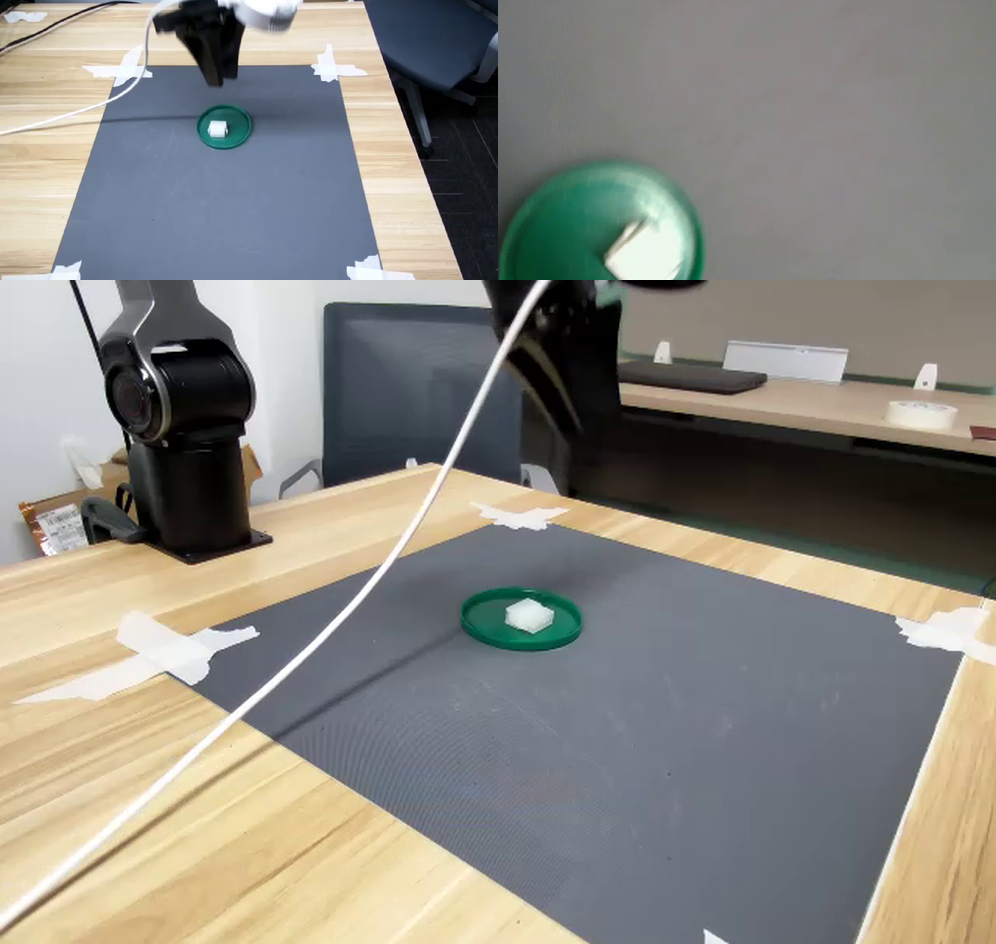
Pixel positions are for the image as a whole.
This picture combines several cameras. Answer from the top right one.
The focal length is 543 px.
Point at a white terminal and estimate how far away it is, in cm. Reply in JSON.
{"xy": [643, 259], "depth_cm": 25.7}
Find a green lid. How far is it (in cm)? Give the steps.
Pixel: (552, 263)
Endpoints: (502, 247), (704, 247)
Span in the image = 704 - 502 = 202 px
Physical span ~ 9.0 cm
Distance = focal length * physical span / span in the image = 543 * 9.0 / 202 = 24.2 cm
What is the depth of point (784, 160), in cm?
28.0
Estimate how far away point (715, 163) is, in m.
0.268
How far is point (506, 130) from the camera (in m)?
0.237
